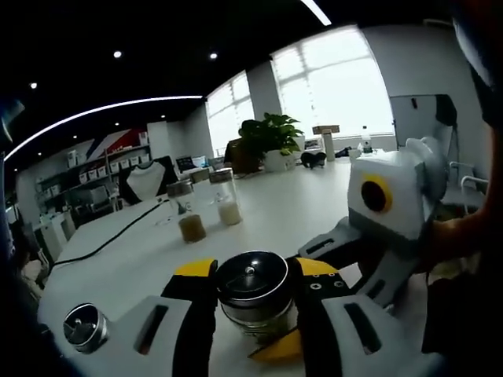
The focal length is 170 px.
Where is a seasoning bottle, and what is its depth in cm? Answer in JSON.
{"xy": [181, 192], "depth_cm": 28.5}
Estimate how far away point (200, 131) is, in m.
4.480
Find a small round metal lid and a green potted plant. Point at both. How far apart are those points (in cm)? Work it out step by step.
Small round metal lid: at (250, 275), depth ~ 10.0 cm
Green potted plant: at (268, 140), depth ~ 94.5 cm
Offset across the image ~ 34.1 cm
Depth offset = 94.5 - 10.0 = 84.5 cm
Distance = sqrt(offset across the image**2 + depth offset**2) = sqrt(34.1**2 + 84.5**2) = 91.1 cm
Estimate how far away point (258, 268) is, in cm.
10.4
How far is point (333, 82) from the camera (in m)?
1.873
